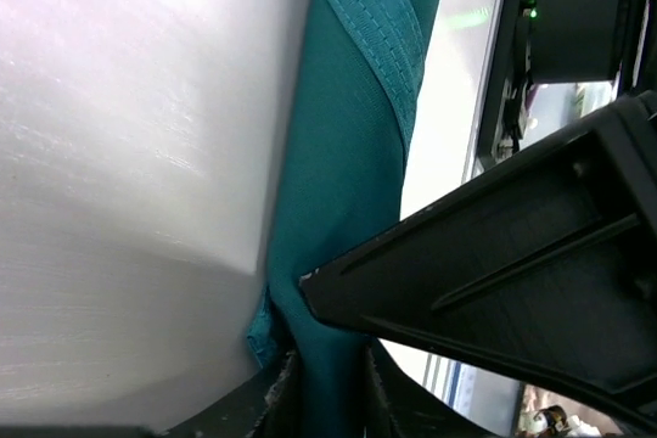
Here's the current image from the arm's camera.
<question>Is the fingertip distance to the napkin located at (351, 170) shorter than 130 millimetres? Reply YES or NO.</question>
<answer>YES.</answer>
